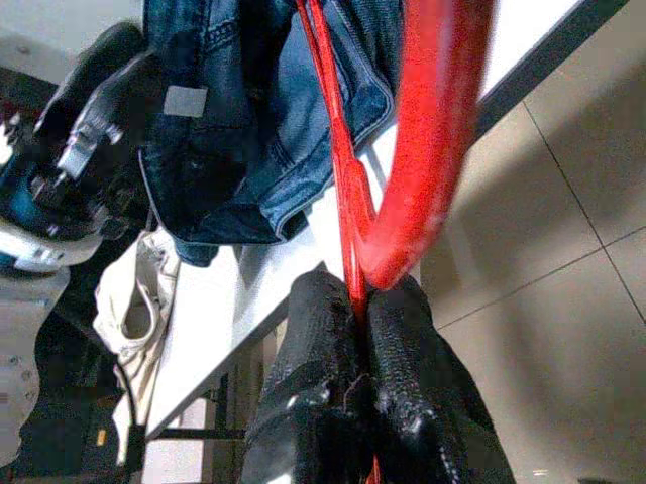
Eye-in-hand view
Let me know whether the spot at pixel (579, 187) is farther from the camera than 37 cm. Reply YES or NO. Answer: YES
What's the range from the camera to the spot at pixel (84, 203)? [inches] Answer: 7.8 in
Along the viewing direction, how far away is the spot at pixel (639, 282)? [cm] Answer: 73.5 cm
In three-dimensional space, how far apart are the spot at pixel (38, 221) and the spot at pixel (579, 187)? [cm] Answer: 93.4 cm
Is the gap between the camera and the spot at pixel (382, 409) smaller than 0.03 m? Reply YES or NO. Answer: NO
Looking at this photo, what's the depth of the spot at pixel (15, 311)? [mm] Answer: 230 mm
